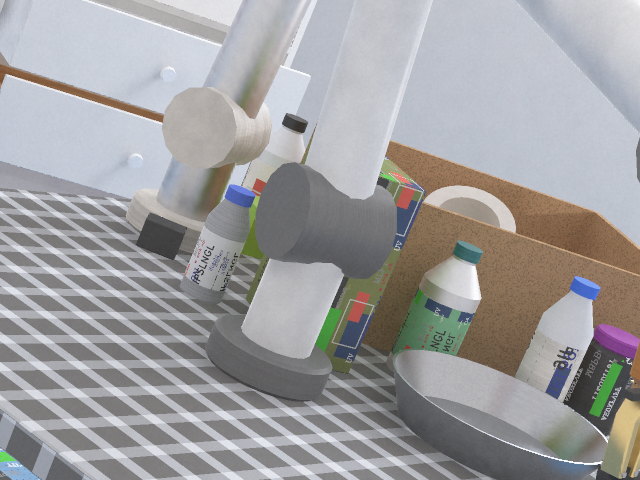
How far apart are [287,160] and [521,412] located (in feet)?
1.587

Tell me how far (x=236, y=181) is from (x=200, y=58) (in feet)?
0.817

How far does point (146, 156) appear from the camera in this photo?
3.464m

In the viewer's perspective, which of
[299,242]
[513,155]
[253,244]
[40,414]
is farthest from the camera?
[513,155]

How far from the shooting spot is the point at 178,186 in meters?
2.160

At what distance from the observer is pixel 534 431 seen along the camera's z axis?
200.8cm

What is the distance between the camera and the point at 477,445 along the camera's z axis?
5.967 feet

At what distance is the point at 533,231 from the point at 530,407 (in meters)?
0.455

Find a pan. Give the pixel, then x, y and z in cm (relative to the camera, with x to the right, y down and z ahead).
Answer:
[495,415], at (18.5, 18.5, 202.1)

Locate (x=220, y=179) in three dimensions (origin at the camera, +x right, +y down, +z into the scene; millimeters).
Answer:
(-112, -68, 2163)

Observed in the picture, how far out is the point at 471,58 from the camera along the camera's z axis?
17.941ft

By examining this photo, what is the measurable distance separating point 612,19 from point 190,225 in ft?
2.595

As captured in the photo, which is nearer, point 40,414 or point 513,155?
point 40,414

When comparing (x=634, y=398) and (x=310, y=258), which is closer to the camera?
(x=634, y=398)

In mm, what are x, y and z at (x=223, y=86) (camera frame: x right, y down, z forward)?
(-107, -171, 2129)

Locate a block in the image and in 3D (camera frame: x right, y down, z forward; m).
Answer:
[161,236], at (-0.174, -0.004, 2.104)

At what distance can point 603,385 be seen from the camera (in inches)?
82.12

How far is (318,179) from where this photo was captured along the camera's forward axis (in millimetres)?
1780

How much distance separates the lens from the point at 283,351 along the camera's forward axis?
5.972ft
